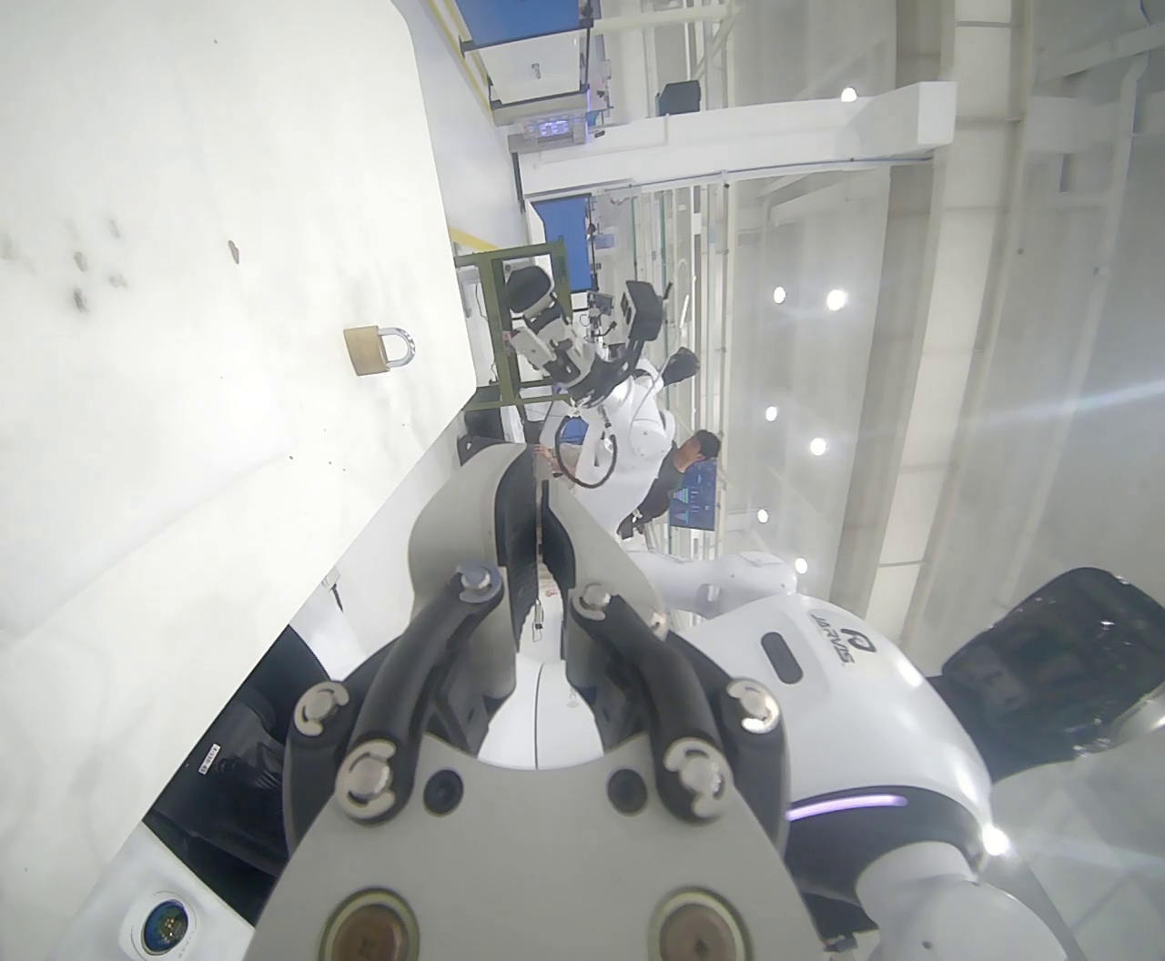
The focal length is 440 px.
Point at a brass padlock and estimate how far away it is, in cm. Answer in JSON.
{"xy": [366, 341], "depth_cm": 41.5}
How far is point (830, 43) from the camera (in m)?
3.464
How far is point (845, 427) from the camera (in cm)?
420.5
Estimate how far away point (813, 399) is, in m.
4.527
